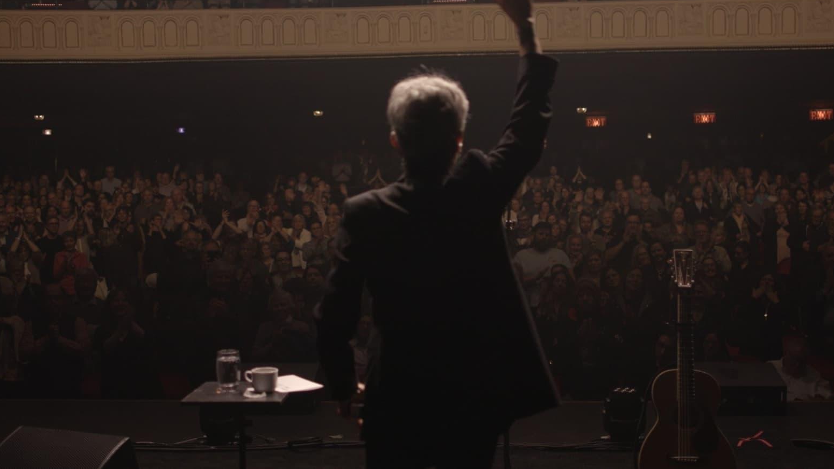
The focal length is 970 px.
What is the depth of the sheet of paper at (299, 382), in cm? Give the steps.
Opposite edges: (275, 390), (323, 385)
Physical span ≈ 17.1 cm
Span in the image = √((323 - 275)² + (390 - 385)²) = 48 px
Distance = focal length · physical span / span in the image = 970 · 17.1 / 48 = 345.6 cm
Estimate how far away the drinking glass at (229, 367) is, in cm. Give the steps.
Opposite edges: (228, 349), (228, 391)
Physical span ≈ 15.9 cm
Span in the image = 391 - 349 = 42 px
Distance = focal length · physical span / span in the image = 970 · 15.9 / 42 = 367.2 cm
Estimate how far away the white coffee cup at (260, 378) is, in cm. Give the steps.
Opposite edges: (246, 375), (278, 375)
Physical span ≈ 11.3 cm
Span in the image = 278 - 246 = 32 px
Distance = focal length · physical span / span in the image = 970 · 11.3 / 32 = 342.5 cm
